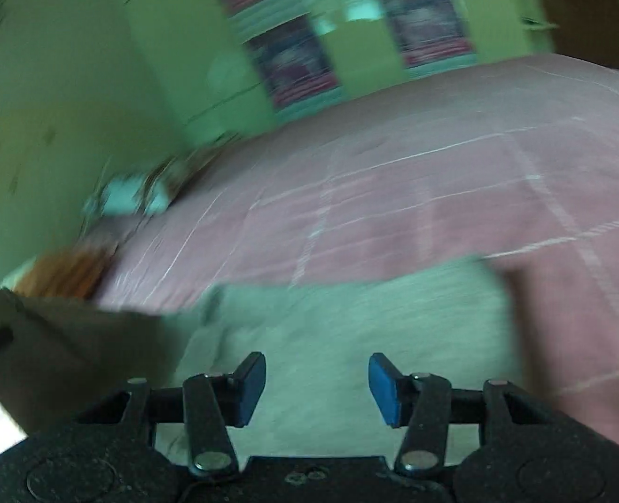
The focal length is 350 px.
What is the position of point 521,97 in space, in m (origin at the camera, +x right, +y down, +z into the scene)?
(0.453, -0.345, 0.611)

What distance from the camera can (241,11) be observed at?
154.3cm

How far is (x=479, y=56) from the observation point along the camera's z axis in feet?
4.808

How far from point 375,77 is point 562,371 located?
1795 millimetres

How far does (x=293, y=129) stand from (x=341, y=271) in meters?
0.944

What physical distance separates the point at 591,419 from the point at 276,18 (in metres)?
1.968

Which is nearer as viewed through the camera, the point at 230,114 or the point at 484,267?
the point at 484,267

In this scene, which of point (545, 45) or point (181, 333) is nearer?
point (181, 333)

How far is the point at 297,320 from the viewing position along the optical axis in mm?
317

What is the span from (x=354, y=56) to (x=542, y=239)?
5.498 feet

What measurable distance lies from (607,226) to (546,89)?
0.570 metres

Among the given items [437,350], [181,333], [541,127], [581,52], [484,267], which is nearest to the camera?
[437,350]

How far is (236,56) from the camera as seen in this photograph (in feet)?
5.586

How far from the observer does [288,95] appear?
1.799 m

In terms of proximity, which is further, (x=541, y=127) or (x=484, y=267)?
(x=541, y=127)

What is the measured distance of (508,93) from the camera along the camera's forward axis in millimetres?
667

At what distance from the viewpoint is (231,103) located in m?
1.868

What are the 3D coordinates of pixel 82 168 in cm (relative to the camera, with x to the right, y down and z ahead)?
(-95.5, -37.0, 123.5)

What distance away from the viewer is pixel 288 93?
1.794 metres

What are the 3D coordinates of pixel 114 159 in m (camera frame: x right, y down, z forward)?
(-0.894, -0.437, 1.407)

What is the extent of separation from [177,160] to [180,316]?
94.5 centimetres

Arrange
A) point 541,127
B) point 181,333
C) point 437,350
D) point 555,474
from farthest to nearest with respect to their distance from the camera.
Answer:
point 541,127 → point 181,333 → point 437,350 → point 555,474

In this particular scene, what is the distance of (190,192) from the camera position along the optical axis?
103.7 cm
